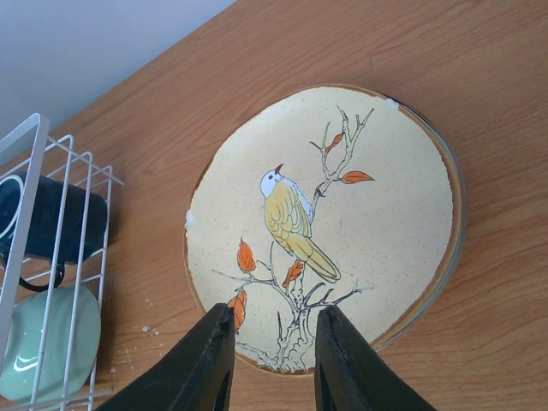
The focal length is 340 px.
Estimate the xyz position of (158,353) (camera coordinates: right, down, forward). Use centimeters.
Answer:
(-10.7, 13.9, 31.1)

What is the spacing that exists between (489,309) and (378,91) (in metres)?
0.184

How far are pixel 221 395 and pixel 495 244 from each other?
0.197 meters

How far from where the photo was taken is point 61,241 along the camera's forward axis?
0.349 m

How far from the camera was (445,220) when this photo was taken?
0.588 ft

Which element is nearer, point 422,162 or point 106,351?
point 422,162

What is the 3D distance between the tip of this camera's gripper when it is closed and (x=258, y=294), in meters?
0.146

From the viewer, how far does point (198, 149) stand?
1.237 feet

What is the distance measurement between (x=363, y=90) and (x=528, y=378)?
195mm

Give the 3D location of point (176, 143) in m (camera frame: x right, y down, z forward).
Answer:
(-0.116, -0.072, 0.400)

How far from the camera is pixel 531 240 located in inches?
7.75

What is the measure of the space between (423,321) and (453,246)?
2.57 inches

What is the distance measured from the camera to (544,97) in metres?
0.218

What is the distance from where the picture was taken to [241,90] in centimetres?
37.3

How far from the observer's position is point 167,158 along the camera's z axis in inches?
15.75

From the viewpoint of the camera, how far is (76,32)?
449 mm

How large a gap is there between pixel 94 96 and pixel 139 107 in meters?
0.141

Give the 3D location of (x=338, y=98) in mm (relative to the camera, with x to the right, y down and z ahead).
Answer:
(47, -77, 243)

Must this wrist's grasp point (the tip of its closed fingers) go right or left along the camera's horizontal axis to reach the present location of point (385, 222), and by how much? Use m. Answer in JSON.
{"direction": "right", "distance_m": 0.066}

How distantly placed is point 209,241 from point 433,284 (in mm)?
168

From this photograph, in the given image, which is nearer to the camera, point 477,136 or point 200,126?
point 477,136

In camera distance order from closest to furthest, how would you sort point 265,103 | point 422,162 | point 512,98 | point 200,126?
point 422,162 → point 512,98 → point 265,103 → point 200,126

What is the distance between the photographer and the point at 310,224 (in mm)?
229

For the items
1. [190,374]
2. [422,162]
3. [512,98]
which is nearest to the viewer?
[190,374]

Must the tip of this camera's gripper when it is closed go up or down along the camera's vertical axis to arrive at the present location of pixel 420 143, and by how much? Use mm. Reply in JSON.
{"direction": "up", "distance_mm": 69}

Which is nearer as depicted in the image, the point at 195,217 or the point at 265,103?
the point at 195,217

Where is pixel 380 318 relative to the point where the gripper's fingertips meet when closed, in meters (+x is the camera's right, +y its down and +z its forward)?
(0.057, 0.030, 0.086)
